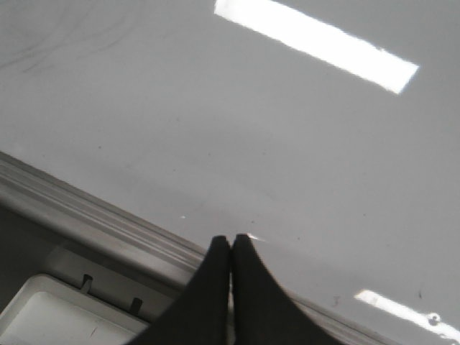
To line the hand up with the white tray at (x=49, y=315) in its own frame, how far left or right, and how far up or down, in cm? Left 13.9 centimeters; down 13.2 centimeters
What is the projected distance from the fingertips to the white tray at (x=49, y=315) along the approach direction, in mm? About 117 millimeters
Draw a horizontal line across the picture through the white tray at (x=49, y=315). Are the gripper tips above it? Yes
